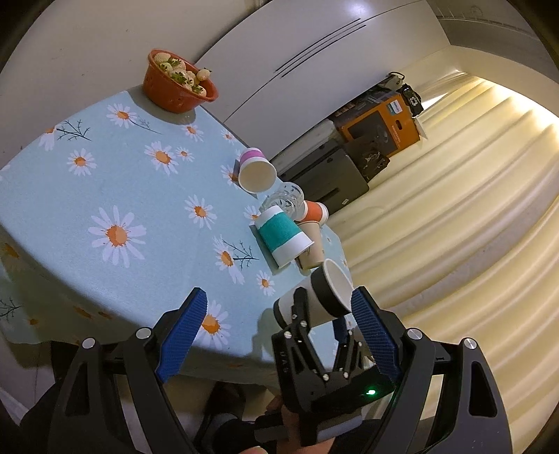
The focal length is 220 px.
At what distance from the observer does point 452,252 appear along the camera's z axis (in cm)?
81.8

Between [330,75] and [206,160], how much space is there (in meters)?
1.434

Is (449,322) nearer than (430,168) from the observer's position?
Yes

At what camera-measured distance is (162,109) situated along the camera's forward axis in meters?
0.317

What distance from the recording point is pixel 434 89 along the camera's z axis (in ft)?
4.109

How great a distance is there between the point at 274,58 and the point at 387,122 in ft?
2.973

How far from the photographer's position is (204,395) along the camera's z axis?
0.476 meters

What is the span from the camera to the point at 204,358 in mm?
211

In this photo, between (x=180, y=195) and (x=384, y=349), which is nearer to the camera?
(x=384, y=349)

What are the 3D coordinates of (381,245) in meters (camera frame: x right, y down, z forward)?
(0.601, 0.069, 1.191)

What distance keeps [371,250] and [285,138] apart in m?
1.071

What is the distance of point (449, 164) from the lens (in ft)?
3.388

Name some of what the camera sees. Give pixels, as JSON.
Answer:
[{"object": "clear glass", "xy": [287, 199]}]

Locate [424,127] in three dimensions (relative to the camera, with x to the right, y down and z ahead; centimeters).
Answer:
(117.0, -86.5, 131.3)

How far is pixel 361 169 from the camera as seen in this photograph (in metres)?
1.291

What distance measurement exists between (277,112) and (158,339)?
1673mm

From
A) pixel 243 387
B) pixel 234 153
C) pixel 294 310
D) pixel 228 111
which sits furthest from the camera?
pixel 228 111

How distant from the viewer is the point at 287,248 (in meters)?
0.339
